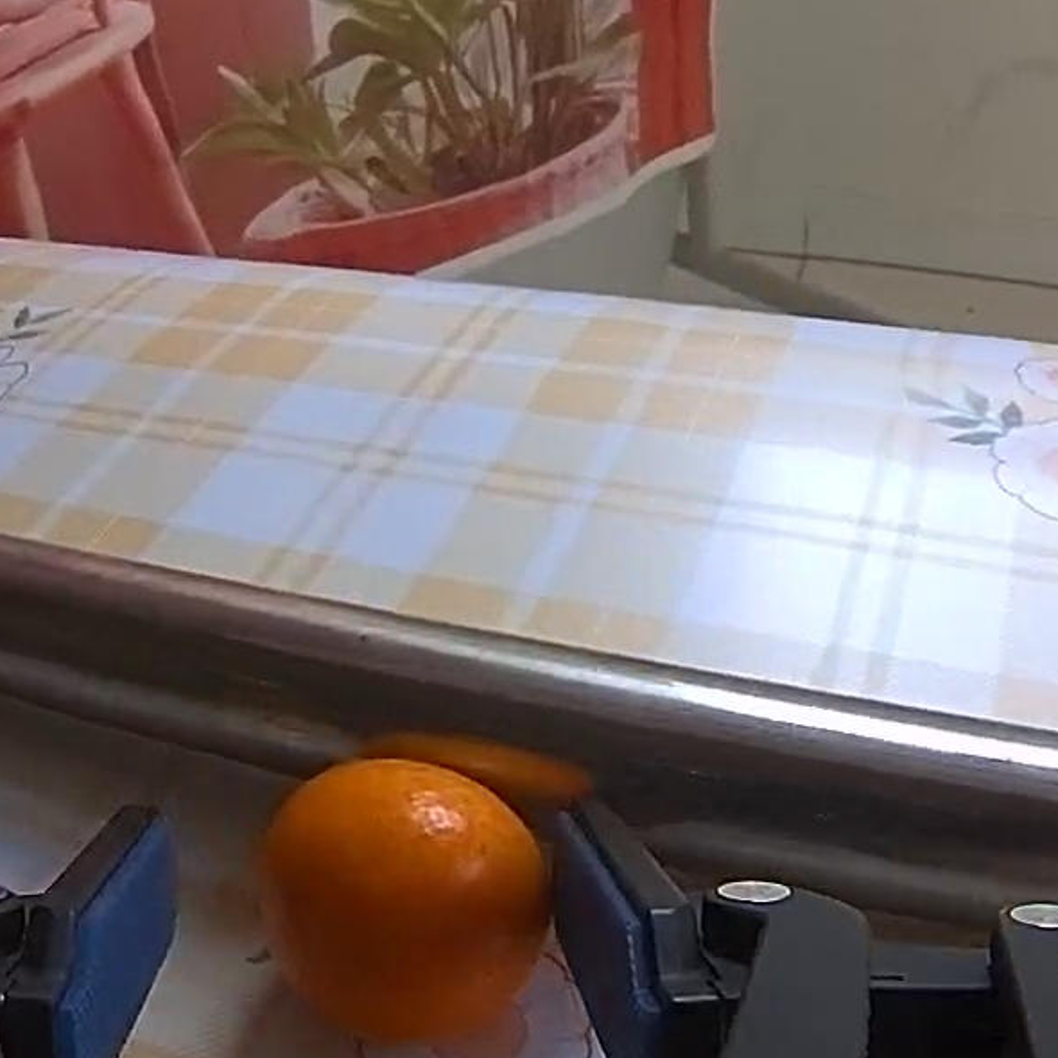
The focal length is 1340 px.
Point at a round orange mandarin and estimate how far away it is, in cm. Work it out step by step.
Location: (409, 926)
Opposite edges: (400, 1045), (408, 756)
Span in pixels = √((408 − 400)² + (1045 − 756)²) = 289 px
Real span ≈ 3.6 cm
Distance from the camera = focal length × real span / span in pixels = 1340 × 3.6 / 289 = 16.7 cm
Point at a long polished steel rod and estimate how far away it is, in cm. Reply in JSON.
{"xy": [248, 648], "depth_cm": 19.6}
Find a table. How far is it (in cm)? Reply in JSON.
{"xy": [786, 522], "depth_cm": 24.2}
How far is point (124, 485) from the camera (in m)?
0.286
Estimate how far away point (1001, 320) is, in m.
1.135
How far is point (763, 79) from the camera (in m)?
1.156
